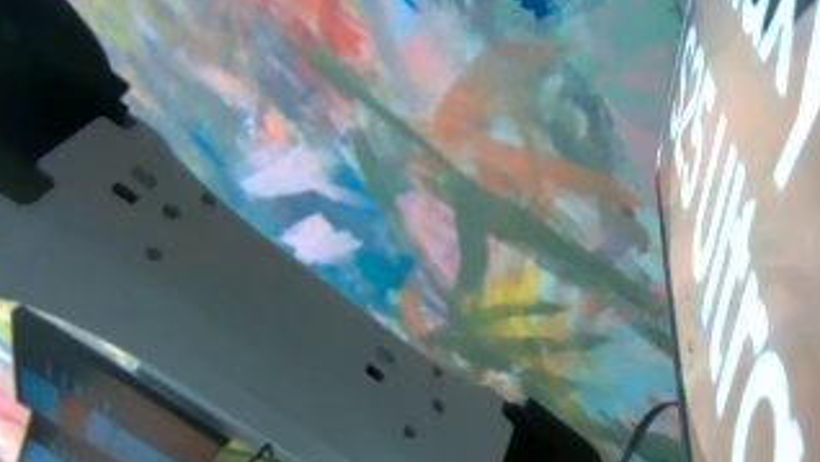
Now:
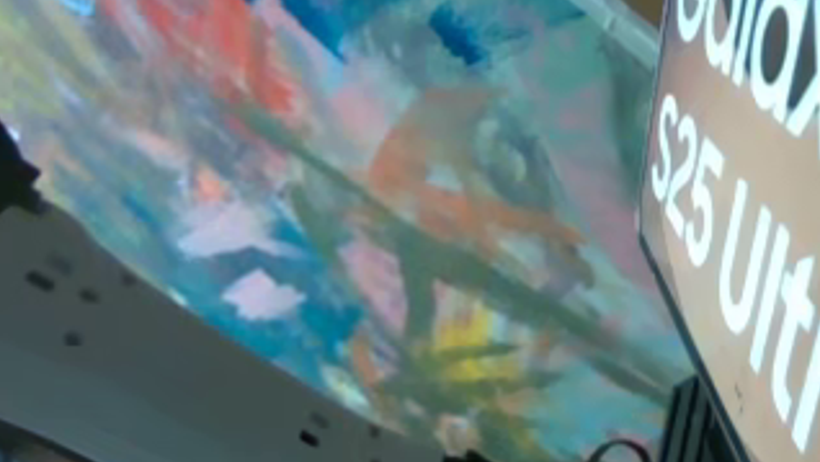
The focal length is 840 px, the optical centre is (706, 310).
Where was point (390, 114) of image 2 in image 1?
[457, 65]
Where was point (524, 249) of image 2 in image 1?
[580, 209]
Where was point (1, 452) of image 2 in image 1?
[65, 375]
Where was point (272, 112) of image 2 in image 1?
[341, 56]
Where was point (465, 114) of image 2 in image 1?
[531, 69]
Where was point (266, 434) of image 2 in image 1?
[334, 364]
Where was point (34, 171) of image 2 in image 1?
[124, 85]
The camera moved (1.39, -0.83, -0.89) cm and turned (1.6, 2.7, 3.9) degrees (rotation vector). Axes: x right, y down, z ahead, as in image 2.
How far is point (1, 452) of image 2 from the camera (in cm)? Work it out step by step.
Same point in image 1: (65, 375)
Lens distortion: too large to triangulate
Depth by eye: about 146.5 cm
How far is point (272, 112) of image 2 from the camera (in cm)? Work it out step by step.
Same point in image 1: (341, 56)
Lens distortion: small
Corrected for the turn = (341, 56) rotated by (-1.6, -2.7, -3.9) degrees = (280, 103)
Parallax in y = 103 - 112 = -9 px, too small to triangulate
Depth by eye: about 98.8 cm
